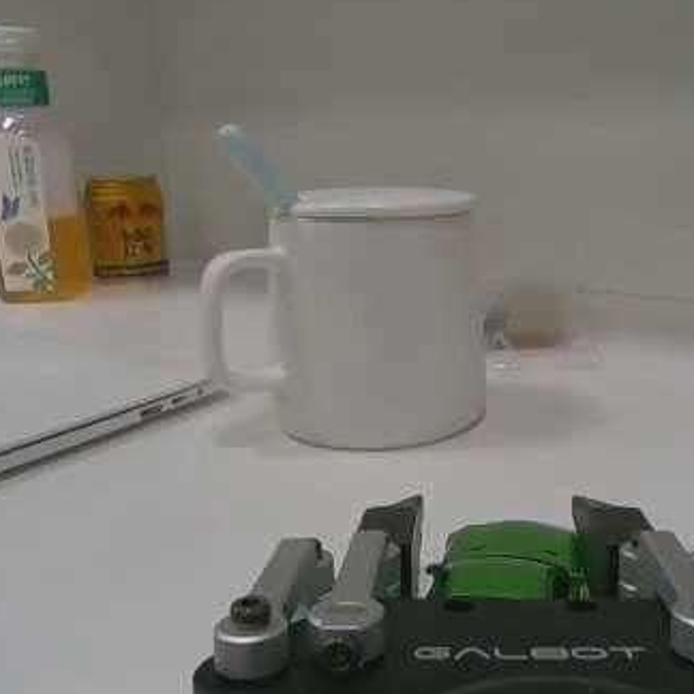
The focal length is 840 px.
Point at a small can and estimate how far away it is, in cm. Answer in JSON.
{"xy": [123, 228], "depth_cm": 72.0}
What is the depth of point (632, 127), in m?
0.61
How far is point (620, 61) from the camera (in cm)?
60.0
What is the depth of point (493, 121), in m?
0.66
